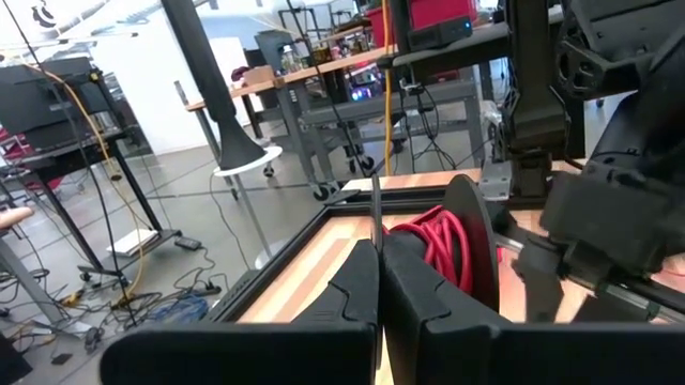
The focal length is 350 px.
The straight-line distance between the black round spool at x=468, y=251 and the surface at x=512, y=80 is 43.5 cm.
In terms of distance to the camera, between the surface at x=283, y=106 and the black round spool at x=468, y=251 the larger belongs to the surface at x=283, y=106.
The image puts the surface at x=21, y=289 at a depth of 205.3 cm.
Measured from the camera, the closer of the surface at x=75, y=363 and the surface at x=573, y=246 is the surface at x=573, y=246.
